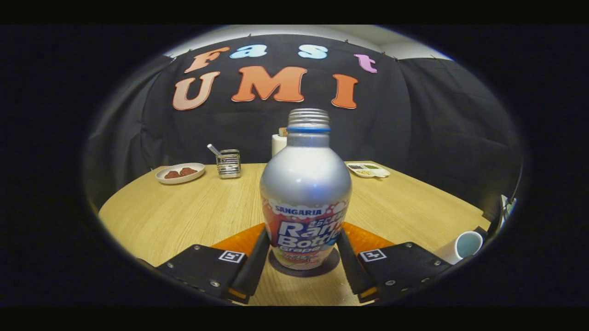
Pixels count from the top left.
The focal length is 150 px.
The distance between the camera and the bottle @ (x=305, y=197) comes out to 8.1 cm.
From where the picture was taken, pixel (x=220, y=236) is about 18.5 cm away.
The distance from the camera to pixel (x=178, y=138) exceeds that to pixel (x=247, y=248) by 46.3 cm.
Pixel (x=178, y=138) lies at a distance from the bottle @ (x=305, y=197) of about 78.3 cm.
A straight line from pixel (x=304, y=93) to pixel (x=180, y=215) would be 63.1 cm long.
